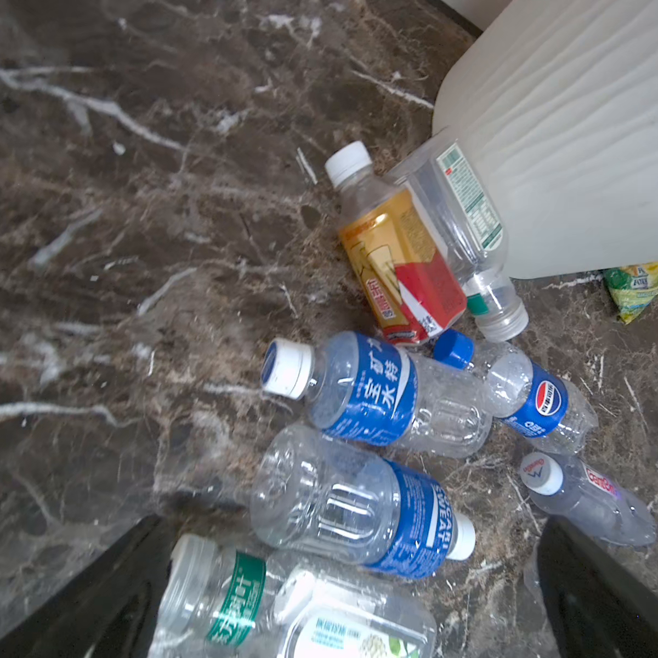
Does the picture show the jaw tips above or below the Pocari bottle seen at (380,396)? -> below
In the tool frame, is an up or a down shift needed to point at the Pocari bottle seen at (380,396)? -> down
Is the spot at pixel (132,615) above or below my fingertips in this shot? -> below
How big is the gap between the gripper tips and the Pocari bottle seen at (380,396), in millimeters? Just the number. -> 124
